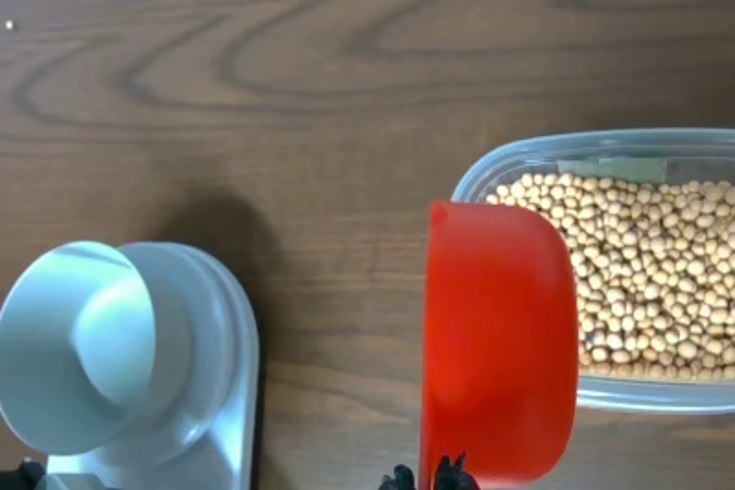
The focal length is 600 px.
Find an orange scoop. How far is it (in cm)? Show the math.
Location: (500, 288)
Edge pixels: (425, 350), (576, 355)
Size in pixels = sqrt((576 - 425)^2 + (355 - 350)^2) = 151 px
Actual size ≈ 2.9 cm
Distance = focal length * actual size / size in pixels = 600 * 2.9 / 151 = 11.5 cm
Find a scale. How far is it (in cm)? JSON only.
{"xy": [172, 466], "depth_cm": 36.9}
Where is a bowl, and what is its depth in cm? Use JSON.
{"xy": [647, 155], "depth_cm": 26.6}
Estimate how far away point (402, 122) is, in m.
0.38
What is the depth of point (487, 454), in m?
0.11
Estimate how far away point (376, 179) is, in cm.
37.8
